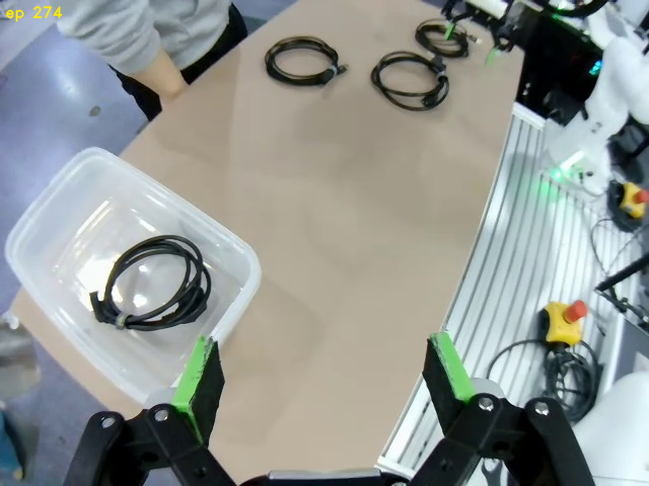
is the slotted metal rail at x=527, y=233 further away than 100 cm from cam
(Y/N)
N
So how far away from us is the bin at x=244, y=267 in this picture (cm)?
41.5
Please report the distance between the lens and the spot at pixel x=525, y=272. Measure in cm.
71.3
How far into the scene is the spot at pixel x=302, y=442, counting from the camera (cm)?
42.1
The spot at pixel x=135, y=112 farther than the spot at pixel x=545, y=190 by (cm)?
91.9
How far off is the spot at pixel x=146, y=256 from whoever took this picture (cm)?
49.6
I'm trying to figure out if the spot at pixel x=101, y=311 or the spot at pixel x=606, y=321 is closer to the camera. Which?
spot at pixel x=101, y=311
